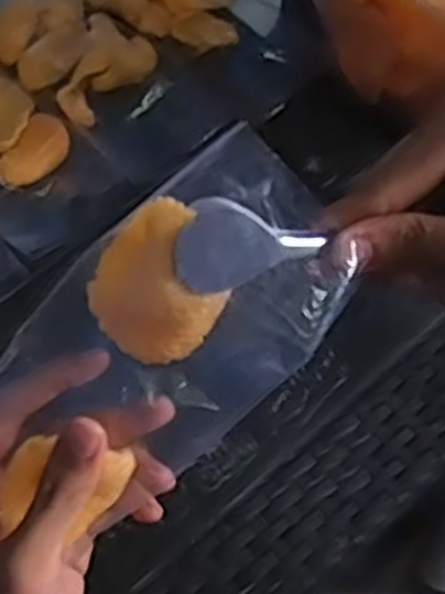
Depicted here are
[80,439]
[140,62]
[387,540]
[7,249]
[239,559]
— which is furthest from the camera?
[387,540]

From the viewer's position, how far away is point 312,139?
1.940 ft

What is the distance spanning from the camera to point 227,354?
340 millimetres

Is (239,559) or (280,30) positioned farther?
(280,30)

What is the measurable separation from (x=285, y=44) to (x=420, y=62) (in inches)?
4.62

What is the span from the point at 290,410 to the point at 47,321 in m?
0.207

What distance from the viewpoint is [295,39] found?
61.6 cm

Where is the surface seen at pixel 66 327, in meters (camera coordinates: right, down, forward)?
(-0.061, 0.012, 0.344)

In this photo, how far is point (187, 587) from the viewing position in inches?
18.49

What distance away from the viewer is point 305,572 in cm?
47.5

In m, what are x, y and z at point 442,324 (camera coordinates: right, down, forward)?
(0.131, 0.017, 0.534)

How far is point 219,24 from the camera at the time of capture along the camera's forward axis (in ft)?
2.020

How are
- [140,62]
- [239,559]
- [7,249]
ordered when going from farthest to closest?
[140,62] → [7,249] → [239,559]

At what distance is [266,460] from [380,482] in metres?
0.065

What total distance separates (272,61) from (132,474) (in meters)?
0.363

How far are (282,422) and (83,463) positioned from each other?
20.5 centimetres

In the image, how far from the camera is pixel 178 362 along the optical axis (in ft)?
1.118

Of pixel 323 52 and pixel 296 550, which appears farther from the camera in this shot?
pixel 323 52

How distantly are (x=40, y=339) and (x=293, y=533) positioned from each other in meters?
0.214

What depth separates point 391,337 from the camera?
1.753ft

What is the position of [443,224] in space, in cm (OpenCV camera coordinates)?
(7.9, -2.6, 32.7)

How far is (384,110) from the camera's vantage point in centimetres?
58.5
